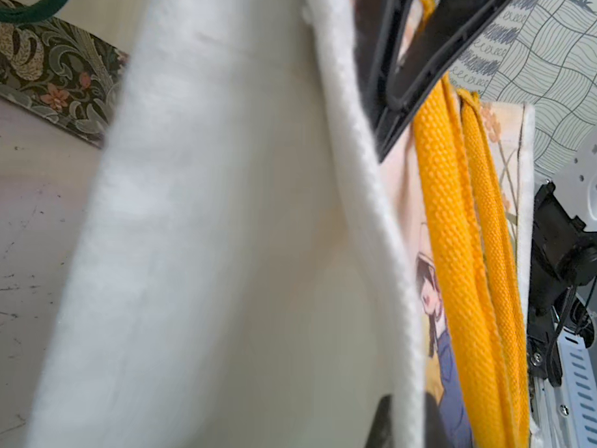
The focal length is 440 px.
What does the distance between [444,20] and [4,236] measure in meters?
0.393

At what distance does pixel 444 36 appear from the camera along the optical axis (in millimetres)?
110

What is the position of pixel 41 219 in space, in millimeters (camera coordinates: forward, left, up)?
(423, 201, 8)

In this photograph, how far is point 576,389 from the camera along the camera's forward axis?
1.423 feet

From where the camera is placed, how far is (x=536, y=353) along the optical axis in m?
0.436

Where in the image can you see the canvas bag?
(195, 197)

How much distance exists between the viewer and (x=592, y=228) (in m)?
0.358

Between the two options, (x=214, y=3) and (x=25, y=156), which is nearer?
(x=214, y=3)

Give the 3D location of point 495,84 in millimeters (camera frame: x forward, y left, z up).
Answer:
(648, -319, 214)

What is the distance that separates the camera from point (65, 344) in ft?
0.245

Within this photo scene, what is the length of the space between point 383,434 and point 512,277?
6.6 centimetres

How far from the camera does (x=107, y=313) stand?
0.074m

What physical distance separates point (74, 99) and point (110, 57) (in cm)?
6.7

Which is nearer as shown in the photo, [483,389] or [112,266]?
[112,266]

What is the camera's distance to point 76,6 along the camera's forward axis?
0.421 meters

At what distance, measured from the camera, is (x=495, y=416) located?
0.342 ft

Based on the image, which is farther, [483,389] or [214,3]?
[483,389]
